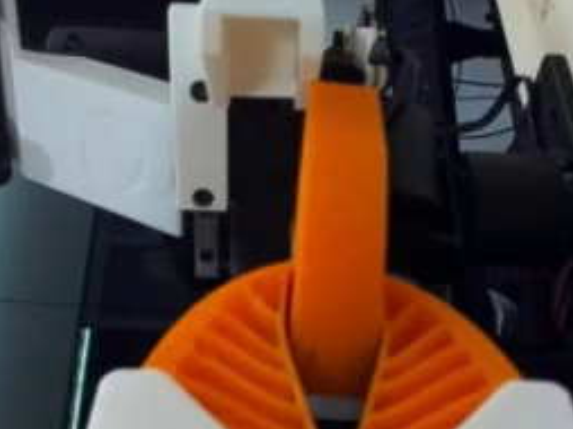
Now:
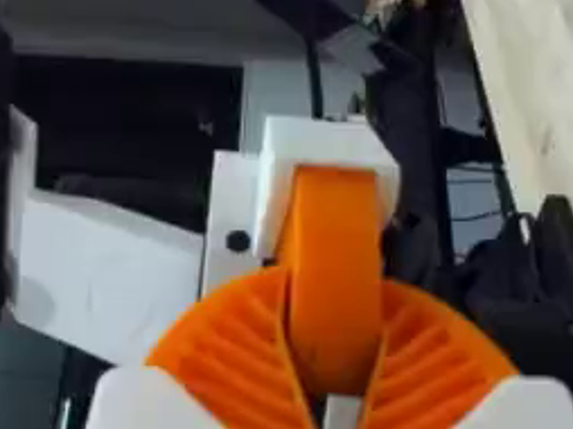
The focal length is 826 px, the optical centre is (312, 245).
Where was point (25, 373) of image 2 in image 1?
[44, 301]
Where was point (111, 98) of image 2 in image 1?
[117, 22]
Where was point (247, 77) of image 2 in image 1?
out of view
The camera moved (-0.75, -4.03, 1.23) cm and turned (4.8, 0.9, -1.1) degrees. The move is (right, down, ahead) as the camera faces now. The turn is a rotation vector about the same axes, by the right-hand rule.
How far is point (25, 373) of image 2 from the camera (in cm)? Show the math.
Match in image 1: (44, 301)
Lens distortion: small
Corrected for the turn = (44, 301) rotated by (-4.8, -0.9, 1.1) degrees = (25, 366)
Disparity in y = 366 - 373 = -7 px, too small to triangulate
Depth by eye ≈ 348.7 cm
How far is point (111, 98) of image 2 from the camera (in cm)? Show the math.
Match in image 1: (117, 22)
Lens distortion: small
Corrected for the turn = (117, 22) rotated by (-4.8, -0.9, 1.1) degrees = (111, 90)
Disparity in y = 90 - 98 = -8 px, too small to triangulate
Depth by eye ≈ 459.0 cm
